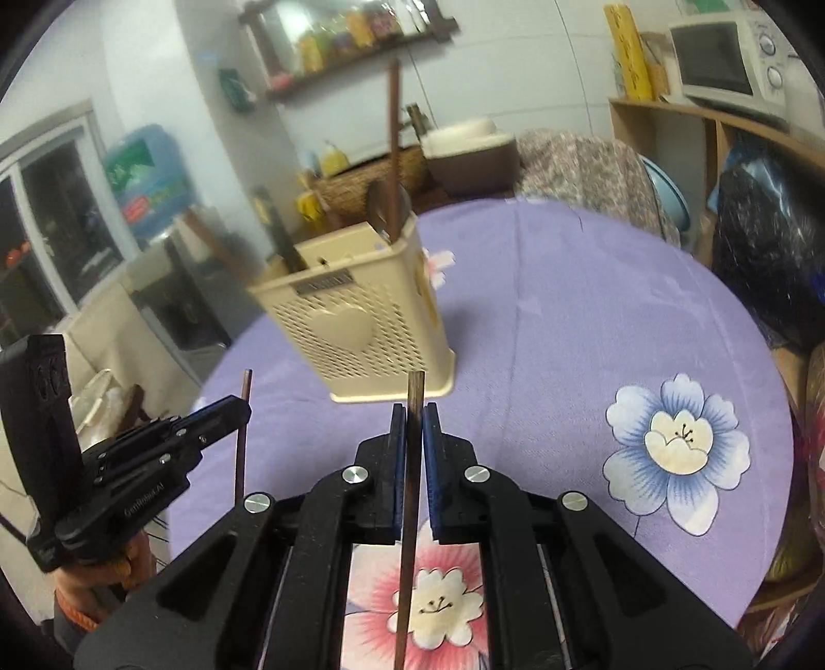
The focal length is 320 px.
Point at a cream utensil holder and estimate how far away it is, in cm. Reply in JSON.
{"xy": [362, 315], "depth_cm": 23.9}
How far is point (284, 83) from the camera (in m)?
0.846
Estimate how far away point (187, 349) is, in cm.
100.3
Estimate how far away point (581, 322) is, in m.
0.298
